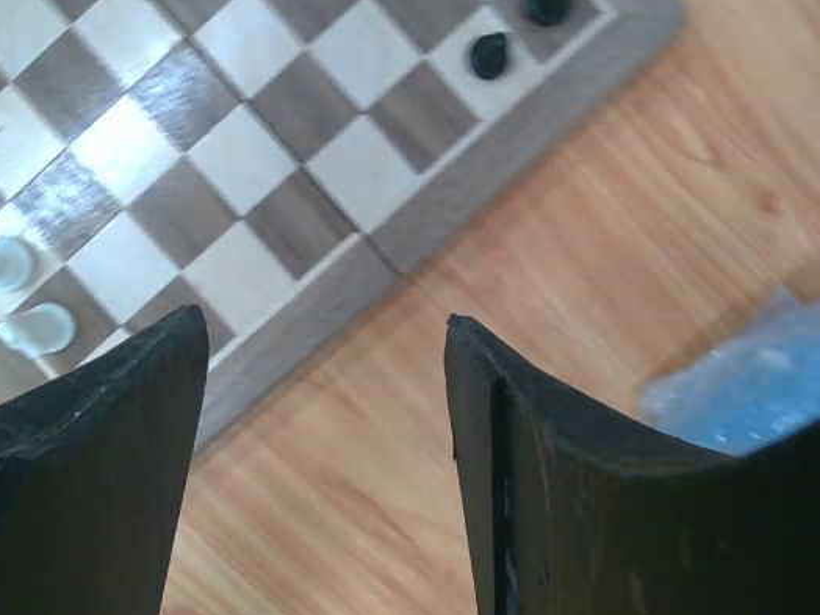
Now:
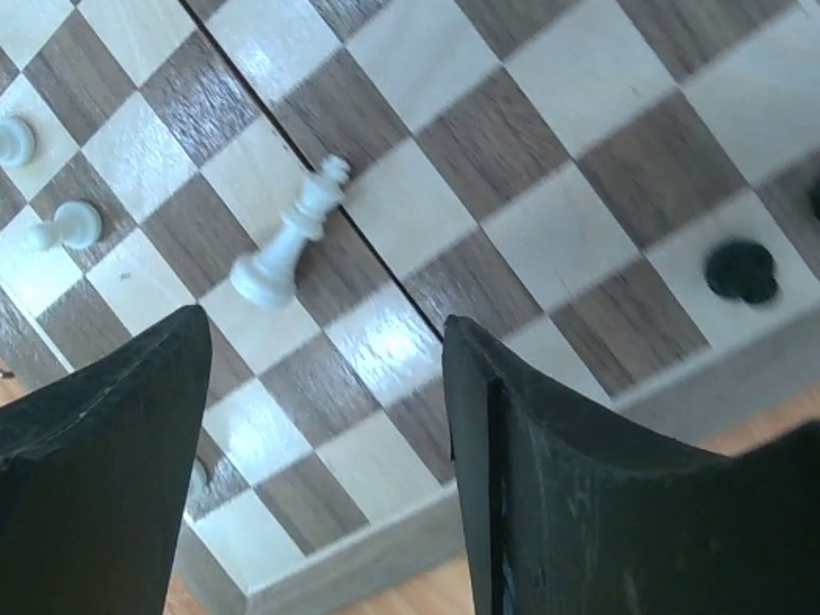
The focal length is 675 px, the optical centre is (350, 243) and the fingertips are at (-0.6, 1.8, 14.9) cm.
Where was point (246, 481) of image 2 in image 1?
[115, 320]
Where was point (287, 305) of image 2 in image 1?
[150, 137]
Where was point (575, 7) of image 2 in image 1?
out of view
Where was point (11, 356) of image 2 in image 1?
out of view
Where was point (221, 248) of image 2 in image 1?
[90, 93]
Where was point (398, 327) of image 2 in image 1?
[250, 141]
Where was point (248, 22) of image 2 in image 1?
out of view
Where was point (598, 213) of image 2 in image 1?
[390, 30]
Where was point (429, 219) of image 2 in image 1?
[266, 49]
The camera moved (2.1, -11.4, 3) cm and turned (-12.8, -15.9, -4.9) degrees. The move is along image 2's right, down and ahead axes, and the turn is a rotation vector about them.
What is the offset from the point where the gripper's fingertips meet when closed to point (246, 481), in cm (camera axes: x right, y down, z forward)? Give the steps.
Match in image 1: (115, 320)
Lens distortion: small
With the camera's turn undone = (115, 320) rotated by (12.8, 15.9, 4.9) degrees = (312, 156)
Shift in y = 156 - 481 = -325 px
Pixels from centre = 156 - 243 = -87 px
Depth = (focal length · move down - pixels from centre · move ahead) / shift = (675 · (-11.4) - (-87) · 3) / (-325) = (-7695 - (-261)) / (-325) = -7434 / (-325) = 22.9 cm
Right of the camera = (x - centre x) · depth / focal length = (246 - 350) · 22.9 / 675 = -3.5 cm
Down from the camera = (y - centre y) · depth / focal length = (481 - 243) · 22.9 / 675 = 8.1 cm
Offset = (right, down, depth) - fingertips = (-3.5, 8.1, 22.9) - (-0.6, 1.8, 14.9) = (-2.9, 6.3, 8.0) cm
If I closed now, would that point be between the fingertips? no
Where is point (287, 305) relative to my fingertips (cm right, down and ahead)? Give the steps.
Match in image 1: (150, 137)
Lens distortion: small
With the camera's turn undone = (150, 137) rotated by (12.8, 15.9, 4.9) degrees = (354, -28)
Shift in y = -28 - 305 = -333 px
Pixels from centre = -28 - 243 = -271 px
Depth = (focal length · move down - pixels from centre · move ahead) / shift = (675 · (-11.4) - (-271) · 3) / (-333) = (-7695 - (-813)) / (-333) = -6882 / (-333) = 20.7 cm
Right of the camera = (x - centre x) · depth / focal length = (287 - 350) · 20.7 / 675 = -1.9 cm
Down from the camera = (y - centre y) · depth / focal length = (305 - 243) · 20.7 / 675 = 1.9 cm
Offset = (right, down, depth) - fingertips = (-1.9, 1.9, 20.7) - (-0.6, 1.8, 14.9) = (-1.3, 0.1, 5.8) cm
If I closed now, would that point be between the fingertips? no
